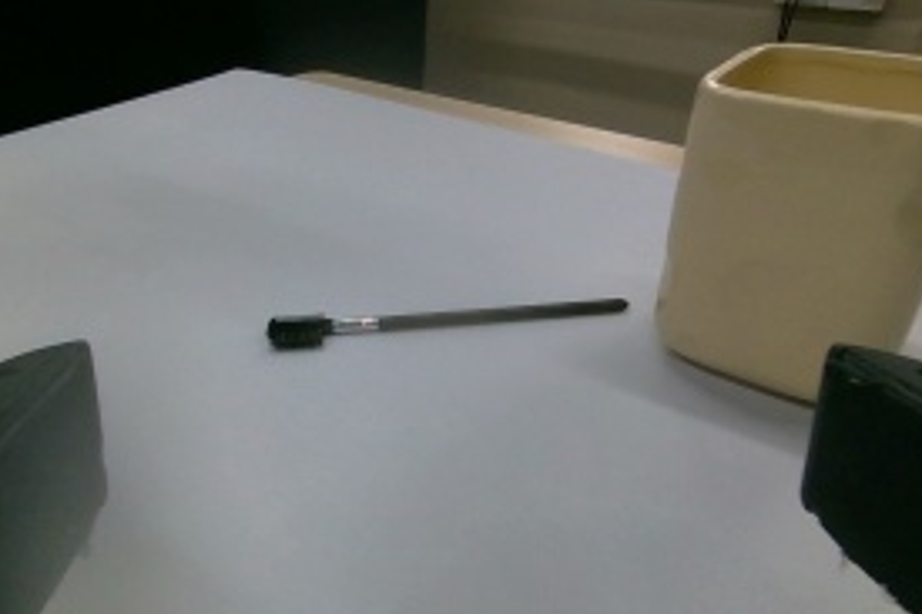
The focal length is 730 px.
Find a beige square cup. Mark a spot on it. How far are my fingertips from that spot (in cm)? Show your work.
Where the fingertips would meet: at (442, 359), depth: about 11.2 cm
Beige square cup: at (836, 129), depth: about 21.8 cm
Ahead = object depth - fingertip depth = 21.8 - 11.2 = 10.6 cm
Right of the fingertips: about 12.7 cm
Down from the fingertips: about -6.3 cm
Straight-line distance = sqrt(ahead^2 + right^2 + down^2) = sqrt(10.6^2 + 12.7^2 + (-6.3)^2) = 17.7 cm
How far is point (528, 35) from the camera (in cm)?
162.3
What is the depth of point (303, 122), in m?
0.579
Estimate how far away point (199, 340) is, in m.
0.324
